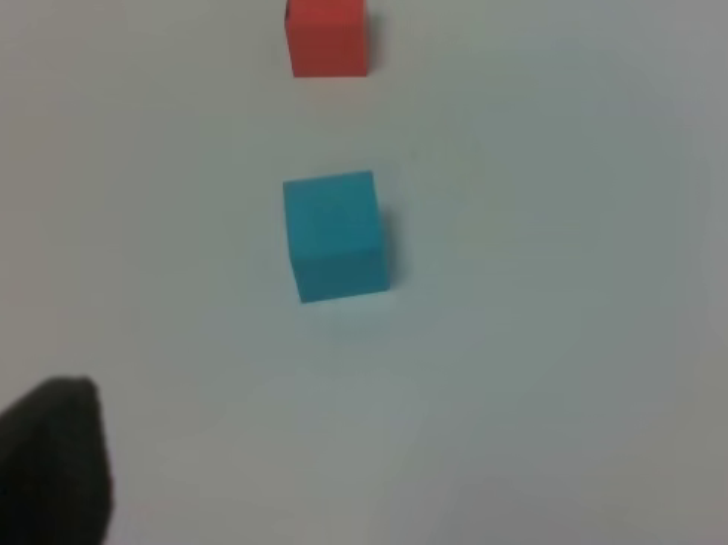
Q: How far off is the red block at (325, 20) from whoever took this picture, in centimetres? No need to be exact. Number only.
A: 46
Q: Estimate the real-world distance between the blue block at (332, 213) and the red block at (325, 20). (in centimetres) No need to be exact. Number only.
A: 12
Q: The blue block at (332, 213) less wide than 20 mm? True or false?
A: False
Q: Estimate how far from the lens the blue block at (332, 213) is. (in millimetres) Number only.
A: 379
